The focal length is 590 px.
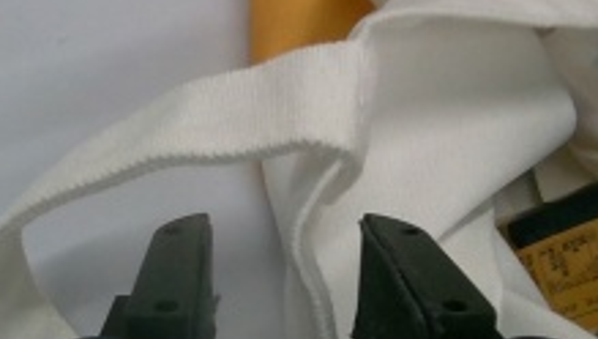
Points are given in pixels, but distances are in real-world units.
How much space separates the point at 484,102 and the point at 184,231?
0.104 meters

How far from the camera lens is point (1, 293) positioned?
0.407 feet

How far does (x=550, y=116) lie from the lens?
0.586ft

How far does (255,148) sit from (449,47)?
0.089m

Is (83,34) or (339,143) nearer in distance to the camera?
(339,143)

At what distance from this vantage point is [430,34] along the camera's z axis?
15.2 centimetres

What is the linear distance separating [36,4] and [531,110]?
158 mm

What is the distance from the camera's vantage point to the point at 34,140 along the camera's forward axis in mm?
171

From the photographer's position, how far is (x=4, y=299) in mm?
126

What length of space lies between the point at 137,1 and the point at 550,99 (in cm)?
13.9

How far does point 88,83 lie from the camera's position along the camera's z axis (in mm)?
189

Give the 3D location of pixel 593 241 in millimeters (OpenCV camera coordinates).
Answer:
(75, 19, 160)

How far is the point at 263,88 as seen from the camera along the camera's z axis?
0.089 metres

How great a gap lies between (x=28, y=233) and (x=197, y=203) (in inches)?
2.05

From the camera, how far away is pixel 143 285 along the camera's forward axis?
0.080 meters

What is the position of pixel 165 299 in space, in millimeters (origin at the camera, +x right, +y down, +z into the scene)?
(-18, 17, 76)

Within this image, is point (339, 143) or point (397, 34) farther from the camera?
point (397, 34)

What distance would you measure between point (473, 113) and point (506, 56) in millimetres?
17

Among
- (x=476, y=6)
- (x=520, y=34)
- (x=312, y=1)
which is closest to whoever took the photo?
(x=476, y=6)

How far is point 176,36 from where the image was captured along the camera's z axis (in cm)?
21.4

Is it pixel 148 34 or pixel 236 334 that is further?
pixel 148 34

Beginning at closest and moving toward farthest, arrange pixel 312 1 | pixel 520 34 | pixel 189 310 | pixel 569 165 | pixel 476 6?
pixel 189 310
pixel 476 6
pixel 520 34
pixel 312 1
pixel 569 165

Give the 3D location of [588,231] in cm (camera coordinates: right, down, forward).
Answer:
(7.5, 1.6, 16.3)
